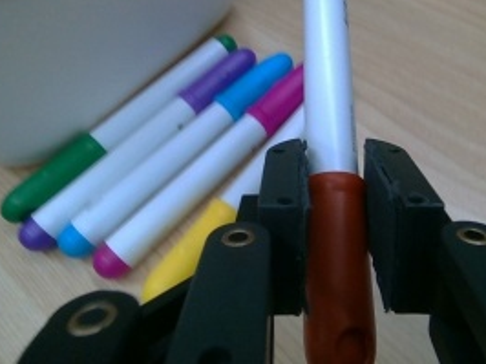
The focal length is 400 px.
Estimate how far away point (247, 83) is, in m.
0.193
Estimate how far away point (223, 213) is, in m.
0.159
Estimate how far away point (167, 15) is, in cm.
18.8
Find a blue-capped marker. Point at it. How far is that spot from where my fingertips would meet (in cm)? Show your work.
Where the fingertips would meet: pixel (332, 175), depth ≈ 11.2 cm
Blue-capped marker: pixel (101, 218), depth ≈ 15.9 cm
Ahead = object depth − fingertip depth = 15.9 − 11.2 = 4.7 cm
Right of the fingertips ≈ -8.9 cm
Down from the fingertips ≈ 2.1 cm
Straight-line distance = √(ahead² + right² + down²) = √(4.7² + (-8.9)² + 2.1²) = 10.3 cm
